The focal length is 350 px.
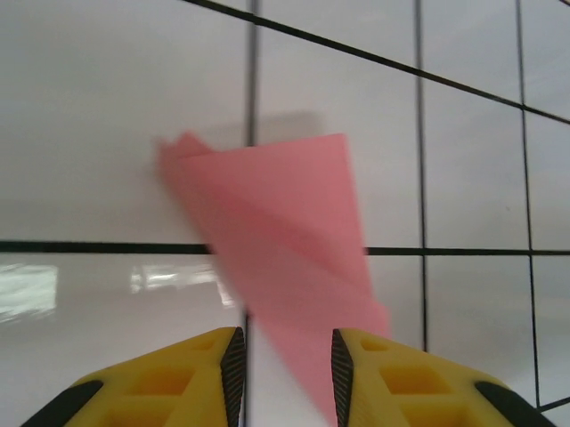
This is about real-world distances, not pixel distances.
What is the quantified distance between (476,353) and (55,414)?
21.2 cm

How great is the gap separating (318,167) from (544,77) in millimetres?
216

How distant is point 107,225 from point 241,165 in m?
0.06

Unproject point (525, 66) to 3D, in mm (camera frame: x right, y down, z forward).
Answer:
(171, -106, 247)

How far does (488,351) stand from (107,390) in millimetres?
215

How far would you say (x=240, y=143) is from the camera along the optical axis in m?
0.14

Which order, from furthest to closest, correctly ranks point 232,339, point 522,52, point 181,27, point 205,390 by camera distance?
point 522,52 > point 181,27 > point 232,339 > point 205,390

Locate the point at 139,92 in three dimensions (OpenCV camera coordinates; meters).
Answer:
(-0.053, -0.045, 0.129)

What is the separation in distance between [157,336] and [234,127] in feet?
0.28

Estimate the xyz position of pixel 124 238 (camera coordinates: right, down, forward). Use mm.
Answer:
(-56, 8, 123)

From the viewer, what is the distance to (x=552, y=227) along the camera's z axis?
0.25 m

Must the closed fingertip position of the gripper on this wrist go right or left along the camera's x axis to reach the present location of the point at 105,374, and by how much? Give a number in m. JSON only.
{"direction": "left", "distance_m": 0.035}

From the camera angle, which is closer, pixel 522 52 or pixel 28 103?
pixel 28 103

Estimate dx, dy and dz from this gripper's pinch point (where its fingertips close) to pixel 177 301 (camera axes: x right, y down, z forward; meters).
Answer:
(-0.040, -0.003, 0.036)

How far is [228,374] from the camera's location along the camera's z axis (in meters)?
0.07

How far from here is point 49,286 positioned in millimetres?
112

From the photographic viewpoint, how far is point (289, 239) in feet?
0.49

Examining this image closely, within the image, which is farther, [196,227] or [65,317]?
[196,227]

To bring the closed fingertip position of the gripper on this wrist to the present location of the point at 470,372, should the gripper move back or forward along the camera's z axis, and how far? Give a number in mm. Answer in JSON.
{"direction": "back", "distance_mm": 28}

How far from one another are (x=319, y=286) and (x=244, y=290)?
0.03 meters

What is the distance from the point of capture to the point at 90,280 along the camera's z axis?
0.385ft

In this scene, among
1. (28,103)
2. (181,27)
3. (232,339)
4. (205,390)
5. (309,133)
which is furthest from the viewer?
(309,133)

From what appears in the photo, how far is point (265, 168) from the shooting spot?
15.0 cm

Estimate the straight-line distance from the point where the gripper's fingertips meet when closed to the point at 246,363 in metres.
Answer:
0.05

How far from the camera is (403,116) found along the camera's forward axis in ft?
0.62

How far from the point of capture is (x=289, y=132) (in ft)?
0.51

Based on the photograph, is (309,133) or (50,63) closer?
(50,63)
